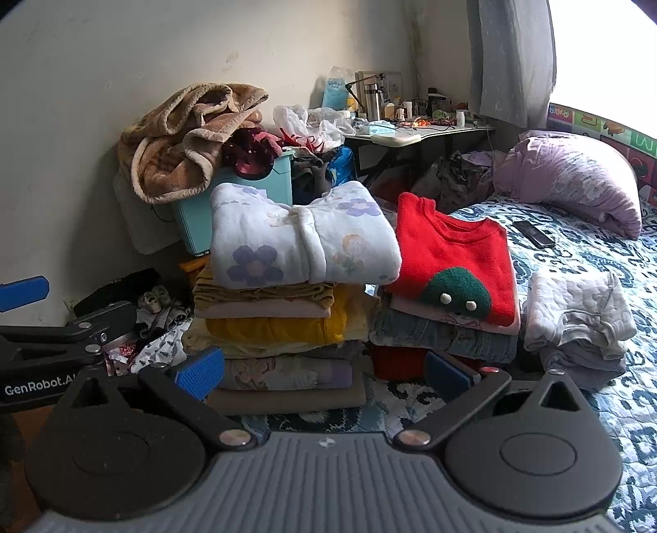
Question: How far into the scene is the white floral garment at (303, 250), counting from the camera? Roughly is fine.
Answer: About 306 millimeters

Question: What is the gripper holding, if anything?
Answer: The gripper does not appear to be holding anything.

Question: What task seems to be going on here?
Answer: Someone seems to be folding clothes and stacking them in piles on the bed.

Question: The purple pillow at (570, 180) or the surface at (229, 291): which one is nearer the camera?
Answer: The surface at (229, 291)

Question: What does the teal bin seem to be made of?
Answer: The teal bin seems to be made of plastic.

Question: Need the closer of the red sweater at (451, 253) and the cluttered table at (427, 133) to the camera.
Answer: The red sweater

